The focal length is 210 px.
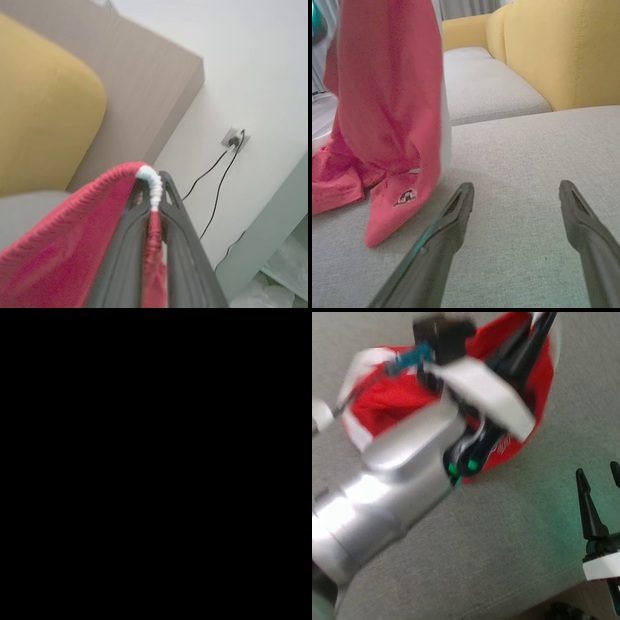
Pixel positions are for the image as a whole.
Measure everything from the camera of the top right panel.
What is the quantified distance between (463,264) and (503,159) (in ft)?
0.50

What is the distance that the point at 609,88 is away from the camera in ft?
1.71

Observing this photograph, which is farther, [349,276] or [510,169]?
[510,169]

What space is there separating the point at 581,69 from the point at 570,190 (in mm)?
552

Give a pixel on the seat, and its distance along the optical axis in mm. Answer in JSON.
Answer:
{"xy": [581, 141], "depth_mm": 296}

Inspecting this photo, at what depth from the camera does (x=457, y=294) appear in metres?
0.16

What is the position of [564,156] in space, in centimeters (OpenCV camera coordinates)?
(13.2, 0.3, 26.9)

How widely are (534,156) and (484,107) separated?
382 mm

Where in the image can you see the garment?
(384, 107)

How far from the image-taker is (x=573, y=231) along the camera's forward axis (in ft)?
0.24

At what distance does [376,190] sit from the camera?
263 millimetres

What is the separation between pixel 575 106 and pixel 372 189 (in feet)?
1.78

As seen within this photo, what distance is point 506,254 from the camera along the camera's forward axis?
17.4 centimetres

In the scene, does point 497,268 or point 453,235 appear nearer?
point 453,235

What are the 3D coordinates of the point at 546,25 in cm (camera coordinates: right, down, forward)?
(24.4, -39.8, 63.9)

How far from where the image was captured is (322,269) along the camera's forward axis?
210mm

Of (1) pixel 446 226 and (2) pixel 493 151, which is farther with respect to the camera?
(2) pixel 493 151

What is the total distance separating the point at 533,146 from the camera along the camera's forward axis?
30.7 centimetres

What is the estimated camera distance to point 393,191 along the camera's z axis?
0.24 m
